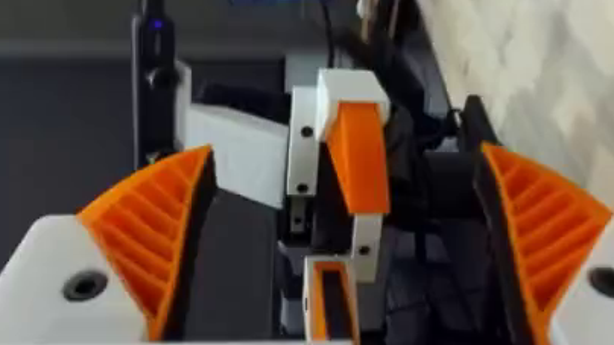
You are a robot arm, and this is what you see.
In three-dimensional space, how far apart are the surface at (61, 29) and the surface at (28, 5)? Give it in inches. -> I'd say 8.8 in.
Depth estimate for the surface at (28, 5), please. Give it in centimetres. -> Approximately 334.5 cm.
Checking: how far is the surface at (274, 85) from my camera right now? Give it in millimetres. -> Around 3559 mm.
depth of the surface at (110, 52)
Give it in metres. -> The surface at (110, 52) sits about 3.520 m away.
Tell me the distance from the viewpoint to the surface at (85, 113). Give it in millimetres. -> About 3243 mm.
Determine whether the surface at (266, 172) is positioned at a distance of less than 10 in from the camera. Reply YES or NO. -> NO.
